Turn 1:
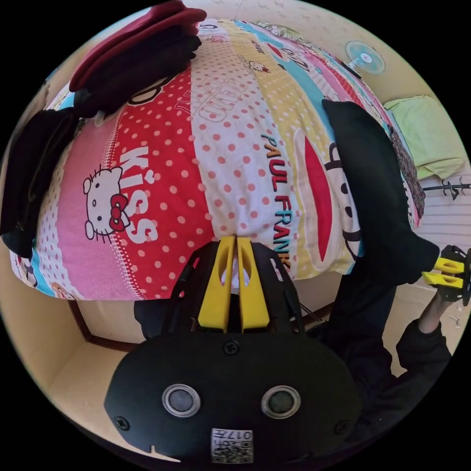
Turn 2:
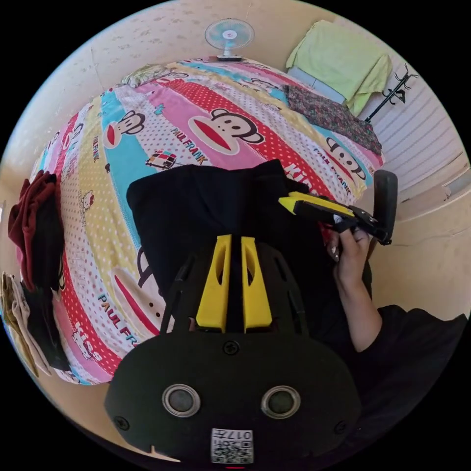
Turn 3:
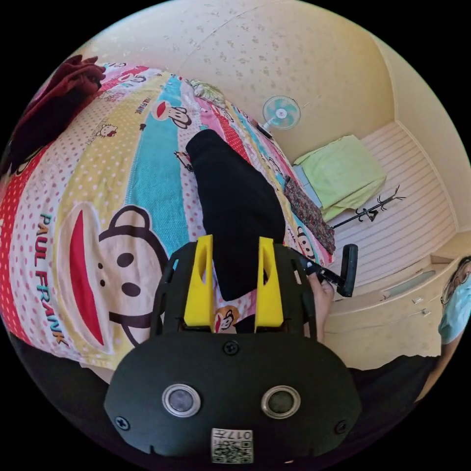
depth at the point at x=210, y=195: 216mm
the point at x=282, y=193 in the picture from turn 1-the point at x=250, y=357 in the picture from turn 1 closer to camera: The point at x=250, y=357 in the picture from turn 1
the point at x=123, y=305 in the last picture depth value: 110mm
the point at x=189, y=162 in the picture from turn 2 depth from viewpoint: 258mm
